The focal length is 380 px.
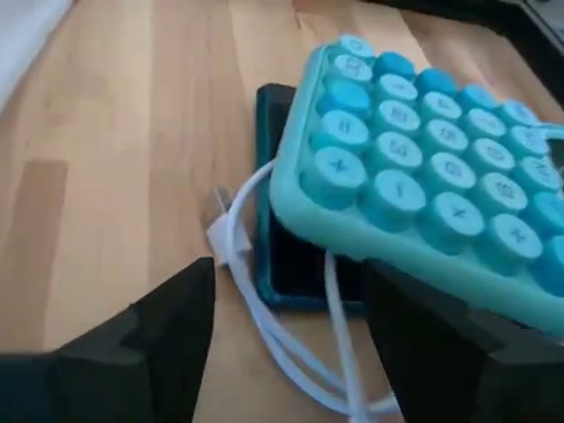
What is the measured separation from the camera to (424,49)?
0.273m

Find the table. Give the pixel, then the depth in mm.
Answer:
[146, 147], 155 mm

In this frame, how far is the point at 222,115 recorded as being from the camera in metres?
0.179

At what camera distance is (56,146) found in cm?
14.3

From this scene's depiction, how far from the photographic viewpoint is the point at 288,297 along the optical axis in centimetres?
12.9

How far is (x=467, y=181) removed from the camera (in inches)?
5.30

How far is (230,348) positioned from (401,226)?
0.066m

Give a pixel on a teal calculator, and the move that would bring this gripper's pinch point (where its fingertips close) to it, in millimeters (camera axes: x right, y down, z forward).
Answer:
(434, 153), offset (52, -39, 32)

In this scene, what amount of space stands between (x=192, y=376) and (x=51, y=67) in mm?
155

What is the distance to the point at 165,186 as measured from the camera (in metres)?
0.148

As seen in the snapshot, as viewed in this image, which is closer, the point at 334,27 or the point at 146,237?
the point at 146,237

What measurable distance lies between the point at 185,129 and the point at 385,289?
0.374 feet

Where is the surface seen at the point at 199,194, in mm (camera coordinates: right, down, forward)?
(-33, -7, 150)

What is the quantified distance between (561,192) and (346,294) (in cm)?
9.2

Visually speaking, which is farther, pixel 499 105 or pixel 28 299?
pixel 499 105

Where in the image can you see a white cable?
(269,333)

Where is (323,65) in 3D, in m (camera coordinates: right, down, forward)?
(0.017, -0.062, 0.164)

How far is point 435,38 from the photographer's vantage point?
0.288 metres

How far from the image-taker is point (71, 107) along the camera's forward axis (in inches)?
6.09

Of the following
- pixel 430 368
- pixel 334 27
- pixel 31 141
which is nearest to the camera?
pixel 430 368
